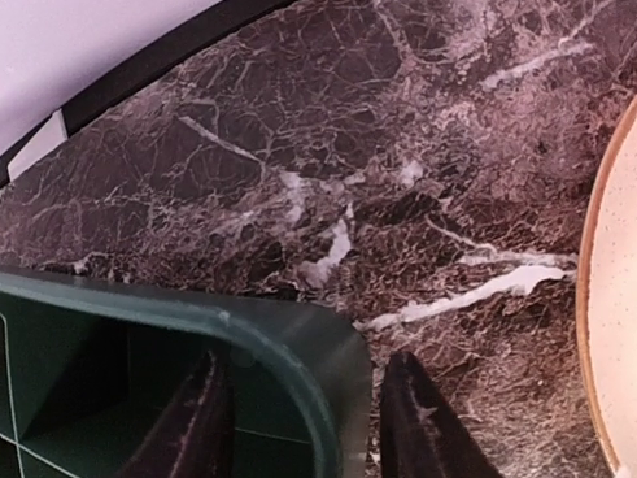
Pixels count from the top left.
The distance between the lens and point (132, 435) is 0.147 m.
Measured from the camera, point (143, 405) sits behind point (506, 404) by 0.040 m.
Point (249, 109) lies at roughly 0.171 m from the camera.
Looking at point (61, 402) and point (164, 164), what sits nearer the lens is point (61, 402).
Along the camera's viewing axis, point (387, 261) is 0.154 m out.
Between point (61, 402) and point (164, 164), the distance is 0.108 m.
